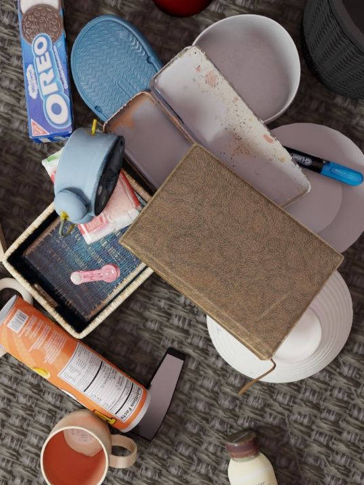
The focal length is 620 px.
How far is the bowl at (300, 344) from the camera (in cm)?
74.0
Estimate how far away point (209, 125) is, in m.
0.690
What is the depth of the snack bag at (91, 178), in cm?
71.3
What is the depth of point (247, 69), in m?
0.711
